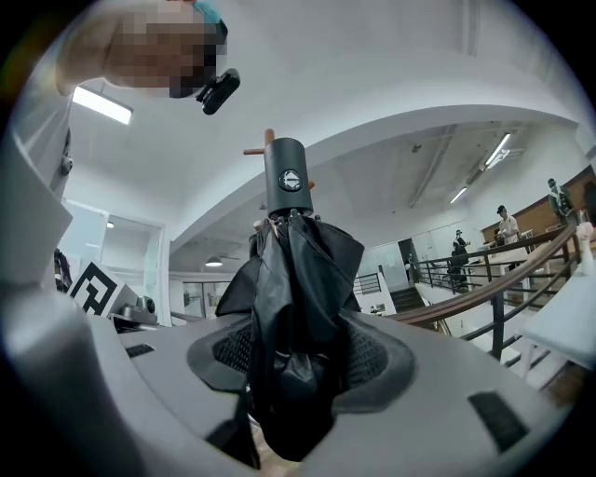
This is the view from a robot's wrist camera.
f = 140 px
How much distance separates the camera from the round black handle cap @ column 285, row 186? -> About 10.5 cm
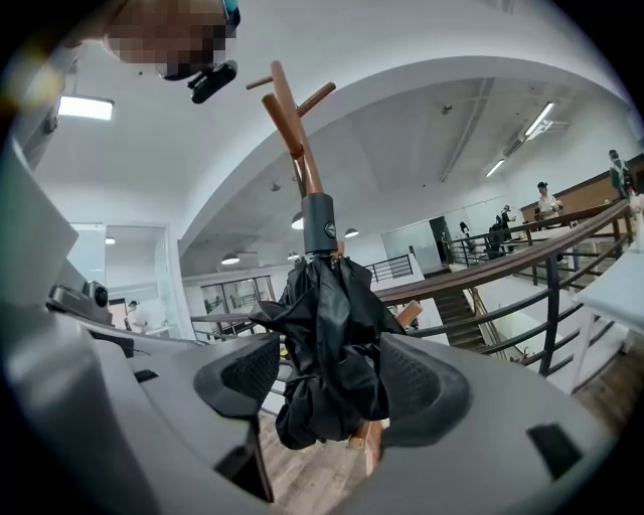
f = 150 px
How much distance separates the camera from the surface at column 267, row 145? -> About 96.9 cm
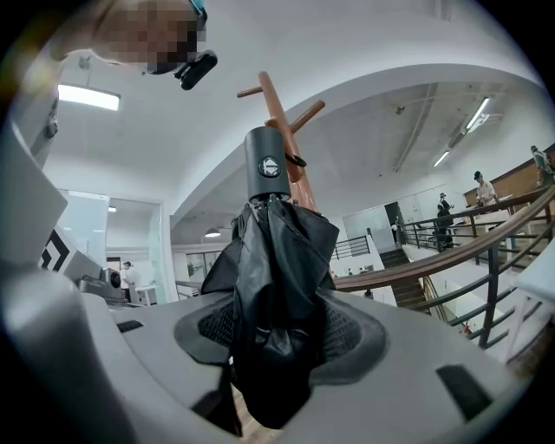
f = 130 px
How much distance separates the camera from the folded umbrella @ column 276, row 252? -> About 8.3 cm
